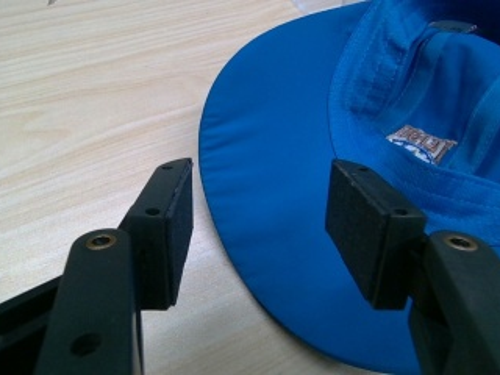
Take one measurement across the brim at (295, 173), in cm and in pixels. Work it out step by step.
Real span ≈ 14.2 cm
Edge pixels: (276, 29), (320, 351)
Span in pixels = √((320 − 276)² + (351 − 29)²) = 325 px
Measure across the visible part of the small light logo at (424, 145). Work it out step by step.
Real span ≈ 2.6 cm
Edge pixels: (392, 134), (443, 152)
Span in pixels = √((443 − 392)² + (152 − 134)²) = 54 px
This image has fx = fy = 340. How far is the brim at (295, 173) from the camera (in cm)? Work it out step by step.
Distance = focal length × real span / span in pixels = 340 × 14.2 / 325 = 14.9 cm
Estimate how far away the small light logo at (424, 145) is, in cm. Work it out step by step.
Distance = focal length × real span / span in pixels = 340 × 2.6 / 54 = 16.4 cm
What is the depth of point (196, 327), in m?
0.131
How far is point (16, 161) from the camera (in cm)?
17.4
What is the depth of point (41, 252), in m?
0.147
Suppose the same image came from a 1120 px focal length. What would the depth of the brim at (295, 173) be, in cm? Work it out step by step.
Distance = focal length × real span / span in pixels = 1120 × 14.2 / 325 = 48.9 cm
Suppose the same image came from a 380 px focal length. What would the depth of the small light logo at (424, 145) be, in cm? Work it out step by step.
Distance = focal length × real span / span in pixels = 380 × 2.6 / 54 = 18.3 cm
